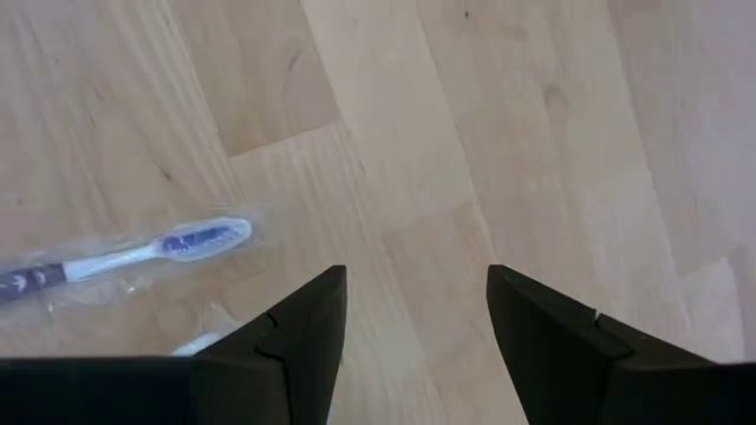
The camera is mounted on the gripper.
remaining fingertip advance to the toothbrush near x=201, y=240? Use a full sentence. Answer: The along-axis distance from the fingertips to the toothbrush near x=201, y=240 works out to 0.038m.
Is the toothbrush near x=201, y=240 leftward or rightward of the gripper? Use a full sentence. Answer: In the photo, the toothbrush near x=201, y=240 is found to the left of the gripper.
